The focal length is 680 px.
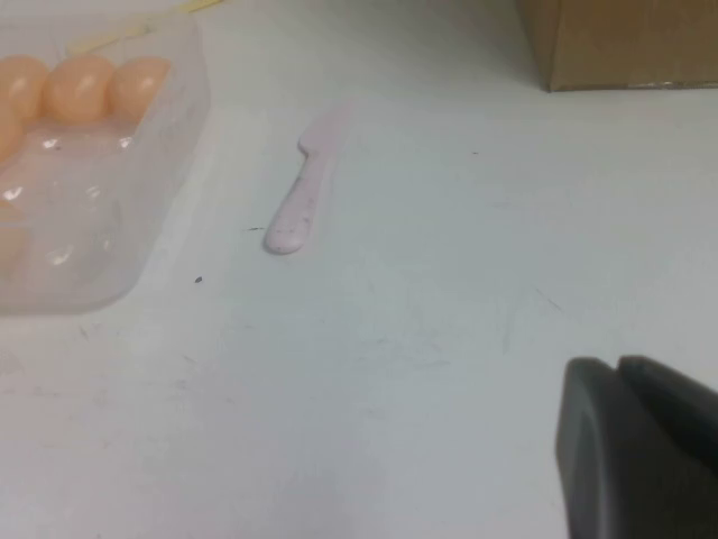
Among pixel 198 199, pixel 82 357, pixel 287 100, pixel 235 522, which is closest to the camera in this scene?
pixel 235 522

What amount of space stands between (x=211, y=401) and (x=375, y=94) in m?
0.28

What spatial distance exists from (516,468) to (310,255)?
0.15 meters

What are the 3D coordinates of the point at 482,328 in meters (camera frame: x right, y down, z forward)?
(0.060, 0.023, 0.303)

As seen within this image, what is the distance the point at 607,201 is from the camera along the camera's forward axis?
366mm

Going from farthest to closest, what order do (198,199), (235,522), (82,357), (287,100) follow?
(287,100)
(198,199)
(82,357)
(235,522)

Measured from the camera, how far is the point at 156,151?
371 mm

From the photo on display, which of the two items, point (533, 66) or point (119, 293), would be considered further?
point (533, 66)

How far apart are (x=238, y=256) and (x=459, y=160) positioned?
0.15 m

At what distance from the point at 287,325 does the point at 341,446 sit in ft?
0.24

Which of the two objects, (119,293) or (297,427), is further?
(119,293)

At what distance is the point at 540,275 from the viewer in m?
0.33

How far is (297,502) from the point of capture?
0.25 metres

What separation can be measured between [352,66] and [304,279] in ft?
0.79

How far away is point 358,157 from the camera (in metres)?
0.42

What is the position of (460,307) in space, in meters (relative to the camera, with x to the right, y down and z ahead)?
(0.051, 0.014, 0.314)

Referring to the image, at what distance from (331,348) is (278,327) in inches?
1.15

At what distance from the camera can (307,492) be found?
248 millimetres

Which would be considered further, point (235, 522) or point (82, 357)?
point (82, 357)

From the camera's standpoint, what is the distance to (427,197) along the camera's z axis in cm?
38.2

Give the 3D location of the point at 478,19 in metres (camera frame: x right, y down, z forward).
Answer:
(0.106, -0.212, 0.561)

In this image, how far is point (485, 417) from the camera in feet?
0.88

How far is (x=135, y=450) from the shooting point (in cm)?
26.8
